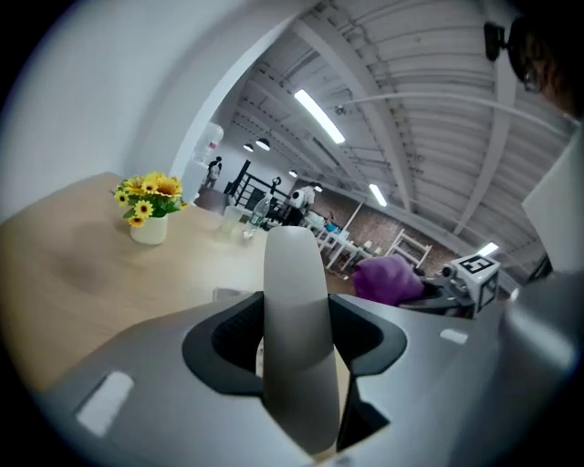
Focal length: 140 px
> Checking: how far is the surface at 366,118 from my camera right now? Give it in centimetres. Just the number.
192
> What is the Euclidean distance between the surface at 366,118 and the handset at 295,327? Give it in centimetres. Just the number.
308
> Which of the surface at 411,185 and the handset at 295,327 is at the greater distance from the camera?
surface at 411,185
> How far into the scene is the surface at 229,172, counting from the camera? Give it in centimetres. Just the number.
505
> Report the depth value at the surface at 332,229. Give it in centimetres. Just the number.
365
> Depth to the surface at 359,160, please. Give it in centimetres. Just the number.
352
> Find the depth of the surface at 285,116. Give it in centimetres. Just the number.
335
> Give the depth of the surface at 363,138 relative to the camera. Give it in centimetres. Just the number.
252
